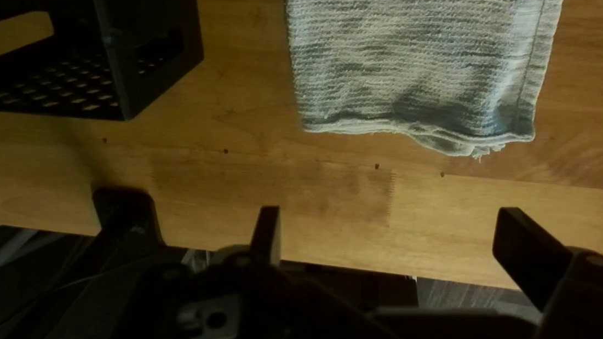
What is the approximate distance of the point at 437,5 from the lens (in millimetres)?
305

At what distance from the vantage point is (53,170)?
0.491m

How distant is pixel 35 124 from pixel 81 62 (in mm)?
182

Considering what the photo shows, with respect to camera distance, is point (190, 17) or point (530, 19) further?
point (190, 17)

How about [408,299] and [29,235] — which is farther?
[29,235]

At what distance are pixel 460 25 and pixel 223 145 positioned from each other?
0.833ft

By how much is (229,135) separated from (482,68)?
0.811 ft

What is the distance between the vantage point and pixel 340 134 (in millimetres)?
396

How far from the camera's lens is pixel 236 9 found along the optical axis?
34.8 cm

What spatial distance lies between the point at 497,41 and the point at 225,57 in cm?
23.2

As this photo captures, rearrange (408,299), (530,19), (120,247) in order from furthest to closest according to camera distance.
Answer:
(408,299)
(120,247)
(530,19)

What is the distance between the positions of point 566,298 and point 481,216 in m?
0.354

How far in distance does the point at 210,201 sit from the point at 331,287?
489 millimetres

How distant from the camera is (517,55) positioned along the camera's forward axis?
312 mm

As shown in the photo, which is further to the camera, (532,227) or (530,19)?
(530,19)

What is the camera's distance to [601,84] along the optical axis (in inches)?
12.82

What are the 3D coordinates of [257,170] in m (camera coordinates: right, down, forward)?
(-0.048, 0.001, 0.439)

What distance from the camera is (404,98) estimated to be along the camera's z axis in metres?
0.355

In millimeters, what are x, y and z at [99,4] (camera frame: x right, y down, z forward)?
(-115, -94, 231)

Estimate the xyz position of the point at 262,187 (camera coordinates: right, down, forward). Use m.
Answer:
(-0.043, 0.020, 0.450)

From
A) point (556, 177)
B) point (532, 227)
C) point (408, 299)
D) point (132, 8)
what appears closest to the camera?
point (532, 227)

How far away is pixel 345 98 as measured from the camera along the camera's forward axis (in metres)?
0.360

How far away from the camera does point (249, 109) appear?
15.71 inches
